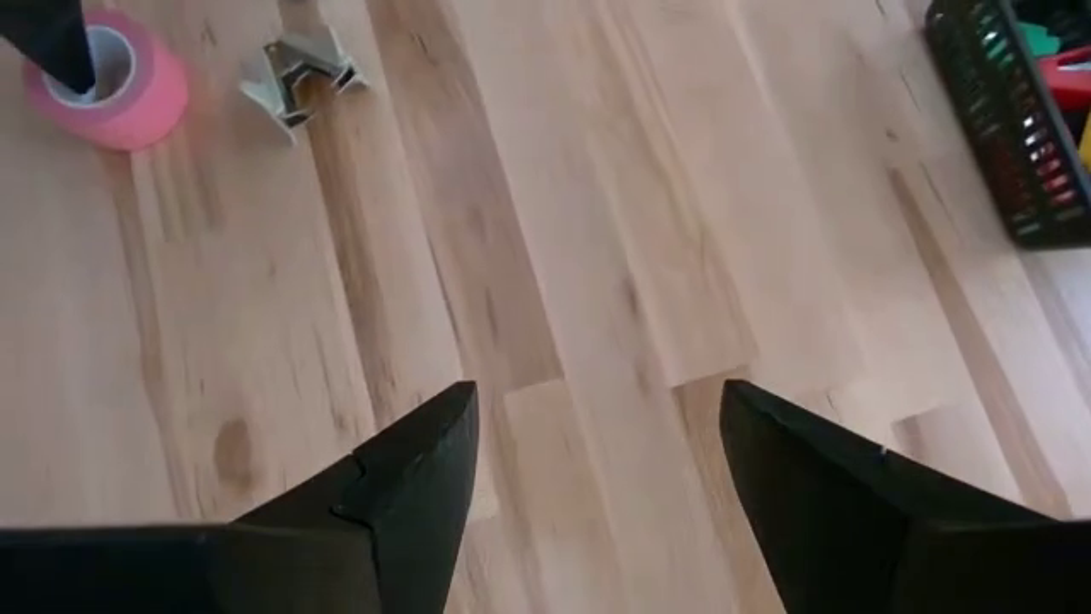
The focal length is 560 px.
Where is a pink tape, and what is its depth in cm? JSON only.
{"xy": [126, 120], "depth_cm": 25.5}
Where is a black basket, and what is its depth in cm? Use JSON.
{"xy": [1006, 108], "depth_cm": 23.8}
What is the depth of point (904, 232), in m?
0.261
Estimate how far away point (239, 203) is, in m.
0.270
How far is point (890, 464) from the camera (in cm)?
7.0
